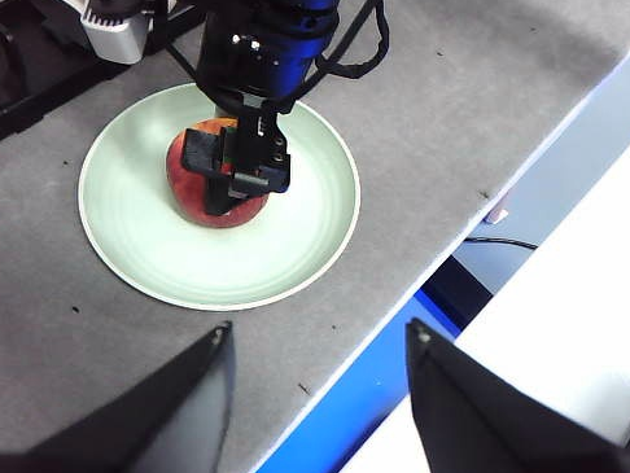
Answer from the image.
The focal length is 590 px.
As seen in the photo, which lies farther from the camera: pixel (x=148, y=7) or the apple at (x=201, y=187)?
the apple at (x=201, y=187)

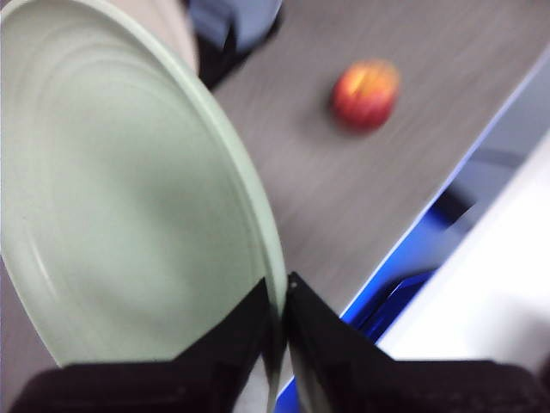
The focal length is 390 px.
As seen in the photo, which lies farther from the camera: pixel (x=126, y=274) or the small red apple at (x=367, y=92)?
the small red apple at (x=367, y=92)

